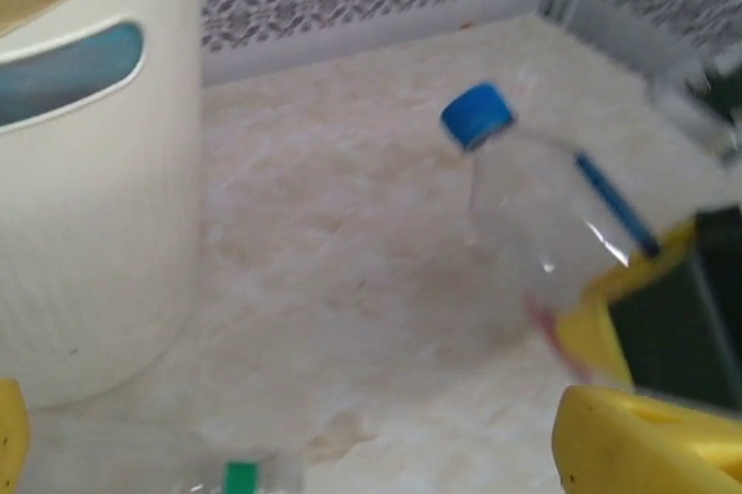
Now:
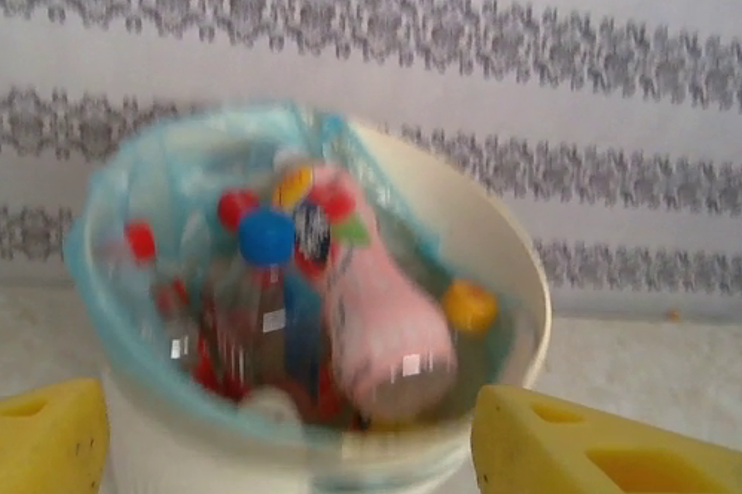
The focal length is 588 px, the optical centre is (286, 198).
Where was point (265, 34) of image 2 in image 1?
out of view
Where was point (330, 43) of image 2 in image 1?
out of view
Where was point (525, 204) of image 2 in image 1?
out of view
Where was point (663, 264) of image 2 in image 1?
out of view
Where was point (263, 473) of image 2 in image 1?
out of view
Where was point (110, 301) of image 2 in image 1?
out of view
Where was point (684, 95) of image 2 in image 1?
out of view
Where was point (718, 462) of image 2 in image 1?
on the gripper
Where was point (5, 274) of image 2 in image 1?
out of view
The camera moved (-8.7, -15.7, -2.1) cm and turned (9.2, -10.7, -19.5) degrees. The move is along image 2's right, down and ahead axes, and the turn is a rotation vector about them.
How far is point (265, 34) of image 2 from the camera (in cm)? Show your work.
In image 1: out of view, so can't triangulate
Depth by eye ≈ 49.6 cm
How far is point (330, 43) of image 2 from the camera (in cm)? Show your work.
In image 1: out of view, so can't triangulate
Depth by eye ≈ 50.8 cm
